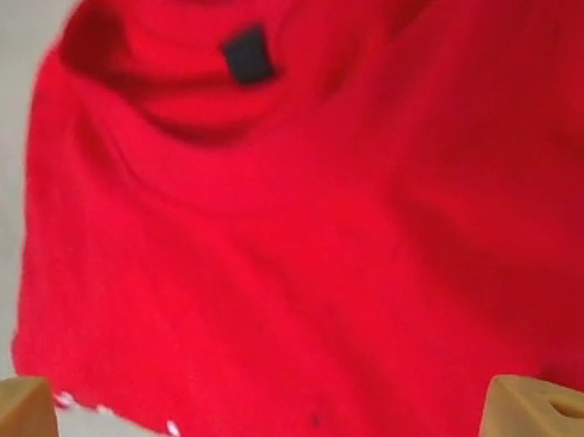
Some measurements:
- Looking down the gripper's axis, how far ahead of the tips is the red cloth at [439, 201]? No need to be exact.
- 0.07 m
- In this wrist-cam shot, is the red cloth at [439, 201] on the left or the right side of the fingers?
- Right
